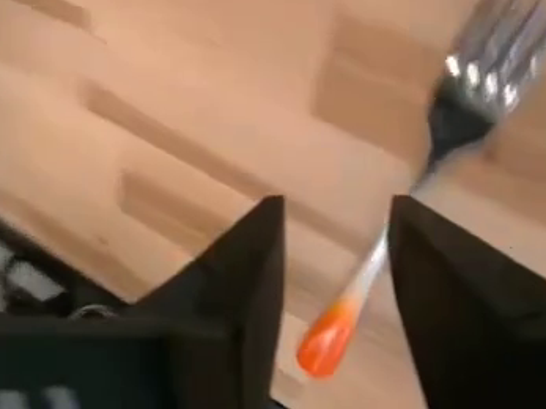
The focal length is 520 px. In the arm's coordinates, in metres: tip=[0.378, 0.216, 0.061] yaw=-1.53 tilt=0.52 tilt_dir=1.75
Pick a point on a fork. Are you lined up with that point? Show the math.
Fork: pixel (471, 104)
Going straight down, the gripper lands at: (426, 121)
Offset right in the picture ~ 0.012 m
Offset up in the picture ~ 0.008 m
Picture right, in the arm's axes = (cos(yaw), sin(yaw)) = (cos(-1.53), sin(-1.53)) = (0.041, -0.999)
Picture up, in the arm's axes = (-sin(yaw), cos(yaw)) = (0.999, 0.041)
Move = offset right * picture right + offset up * picture up = 0.012 * (0.041, -0.999) + 0.008 * (0.999, 0.041) = (0.008, -0.012) m
Target = tip + move = (0.378, 0.216) + (0.008, -0.012) = (0.386, 0.204) m
Distance to move = sqrt(0.008**2 + (-0.012)**2) = 0.014 m
Lined up (within 0.02 m)? 0.014 < 0.02, so yes
